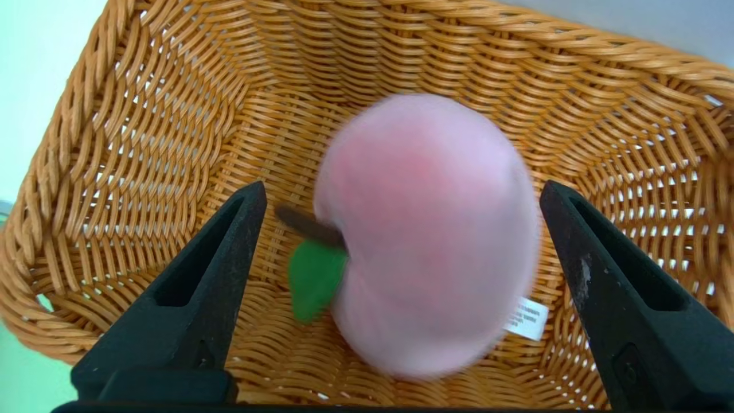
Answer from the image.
3D distance between the spot at (x=597, y=154) and the spot at (x=188, y=151) - 9.4 inches
lens-to-spot at (x=460, y=308) distance - 6.0 inches
distant one of the spot at (x=597, y=154), the spot at (x=113, y=275) - the spot at (x=597, y=154)
distance from the spot at (x=113, y=275) to the spot at (x=486, y=38) - 8.4 inches
